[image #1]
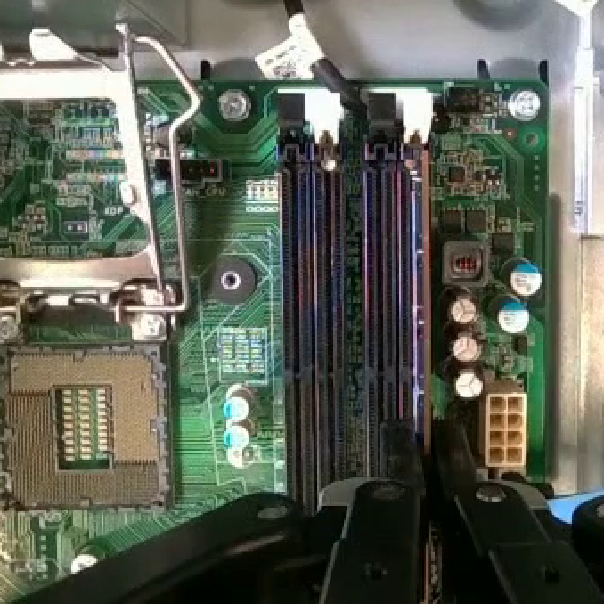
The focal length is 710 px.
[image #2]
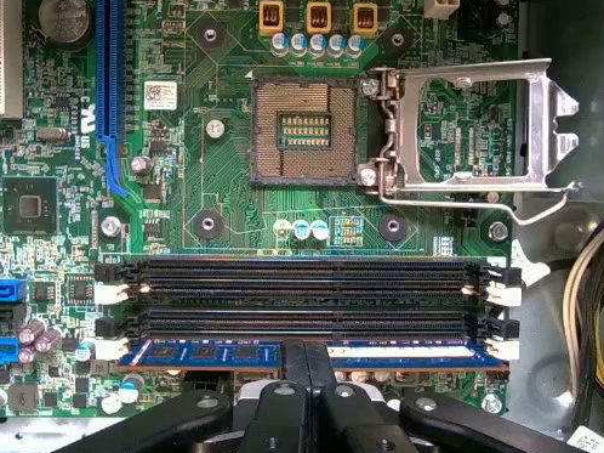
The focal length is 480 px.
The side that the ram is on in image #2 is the left.
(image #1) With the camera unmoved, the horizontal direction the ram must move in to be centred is left.
